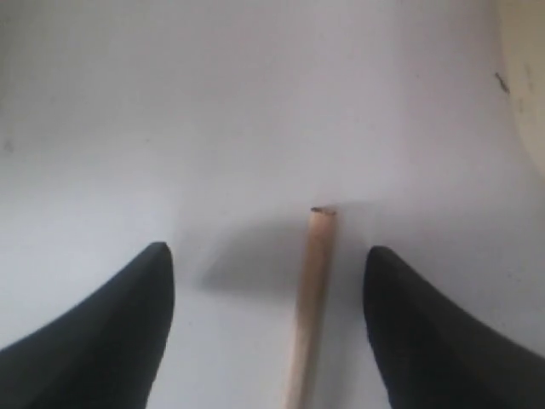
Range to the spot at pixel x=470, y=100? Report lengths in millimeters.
125 millimeters
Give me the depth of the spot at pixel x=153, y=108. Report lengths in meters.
0.135 meters
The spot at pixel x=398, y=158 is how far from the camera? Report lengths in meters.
0.127 meters
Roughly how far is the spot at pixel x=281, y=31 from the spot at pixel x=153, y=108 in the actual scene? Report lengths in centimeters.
4.7 centimeters
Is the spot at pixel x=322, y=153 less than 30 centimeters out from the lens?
yes
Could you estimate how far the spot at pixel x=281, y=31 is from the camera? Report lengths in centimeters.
13.1 centimeters
